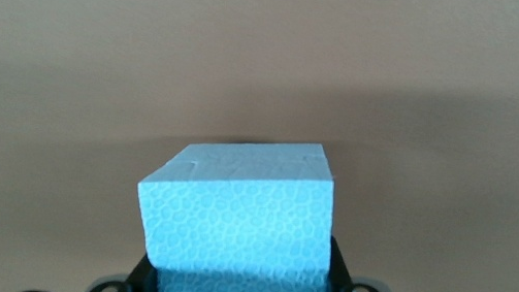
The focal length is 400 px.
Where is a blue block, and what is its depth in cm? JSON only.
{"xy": [237, 216], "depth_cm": 12.0}
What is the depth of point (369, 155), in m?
0.217
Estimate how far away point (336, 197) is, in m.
0.222
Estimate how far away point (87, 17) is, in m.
0.201
